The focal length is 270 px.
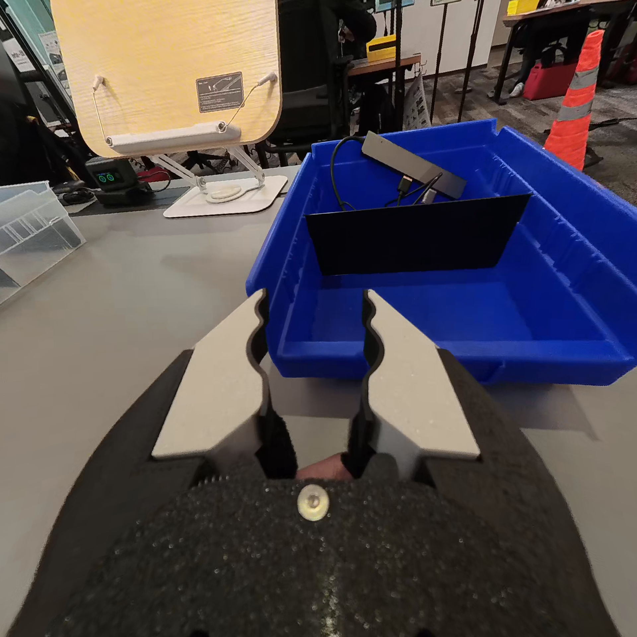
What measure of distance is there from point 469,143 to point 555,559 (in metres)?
0.392

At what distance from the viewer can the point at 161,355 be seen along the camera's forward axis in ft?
0.875

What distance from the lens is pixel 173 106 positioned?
38.6cm

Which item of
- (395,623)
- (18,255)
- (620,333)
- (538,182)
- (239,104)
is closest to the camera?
(395,623)

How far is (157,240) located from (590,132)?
333.6 cm

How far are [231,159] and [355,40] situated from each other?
1755mm

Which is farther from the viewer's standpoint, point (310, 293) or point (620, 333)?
point (310, 293)

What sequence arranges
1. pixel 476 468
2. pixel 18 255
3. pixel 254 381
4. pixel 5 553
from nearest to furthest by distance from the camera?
pixel 476 468 < pixel 254 381 < pixel 5 553 < pixel 18 255

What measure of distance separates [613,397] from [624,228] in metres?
0.109

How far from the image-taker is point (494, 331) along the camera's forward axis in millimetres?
225

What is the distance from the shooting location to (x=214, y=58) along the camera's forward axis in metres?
0.356

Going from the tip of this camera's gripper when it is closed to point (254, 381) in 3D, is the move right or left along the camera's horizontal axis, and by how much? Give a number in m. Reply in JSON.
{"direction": "left", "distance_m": 0.018}

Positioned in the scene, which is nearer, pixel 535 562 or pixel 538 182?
pixel 535 562

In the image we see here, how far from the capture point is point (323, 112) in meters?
1.493

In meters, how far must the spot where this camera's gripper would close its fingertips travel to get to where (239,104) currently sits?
0.365

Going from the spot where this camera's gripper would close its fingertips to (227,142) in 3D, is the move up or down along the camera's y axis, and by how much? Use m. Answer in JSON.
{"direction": "up", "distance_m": 0.237}

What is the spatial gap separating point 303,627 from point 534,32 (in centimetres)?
470.4

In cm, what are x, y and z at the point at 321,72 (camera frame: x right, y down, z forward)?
(1.6, -126.7, 137.5)

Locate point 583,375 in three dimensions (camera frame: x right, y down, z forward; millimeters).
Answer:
(149, 32, 150)

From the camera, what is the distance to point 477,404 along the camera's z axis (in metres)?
0.073

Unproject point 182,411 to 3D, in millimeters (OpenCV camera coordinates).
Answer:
(-36, 25, 71)

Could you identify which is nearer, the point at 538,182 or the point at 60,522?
the point at 60,522

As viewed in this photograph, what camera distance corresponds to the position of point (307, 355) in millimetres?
171

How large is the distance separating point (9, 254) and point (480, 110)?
430.0cm

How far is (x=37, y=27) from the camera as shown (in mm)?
4079

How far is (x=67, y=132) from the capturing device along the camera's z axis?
2.020m

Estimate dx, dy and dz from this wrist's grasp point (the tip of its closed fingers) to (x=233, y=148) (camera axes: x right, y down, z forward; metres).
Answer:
(-0.134, -0.252, 0.269)
